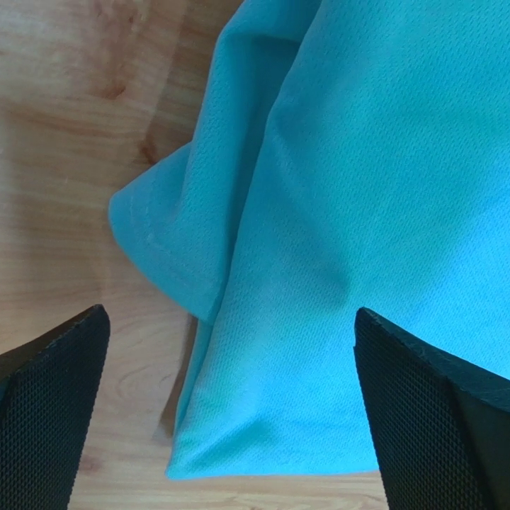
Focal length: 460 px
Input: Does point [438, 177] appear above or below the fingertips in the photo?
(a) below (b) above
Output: b
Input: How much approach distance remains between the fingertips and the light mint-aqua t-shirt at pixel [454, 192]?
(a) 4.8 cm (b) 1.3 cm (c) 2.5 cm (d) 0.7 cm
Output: c
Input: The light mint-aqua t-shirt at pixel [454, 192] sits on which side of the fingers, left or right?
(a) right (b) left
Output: a
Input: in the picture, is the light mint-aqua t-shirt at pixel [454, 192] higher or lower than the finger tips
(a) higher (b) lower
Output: a
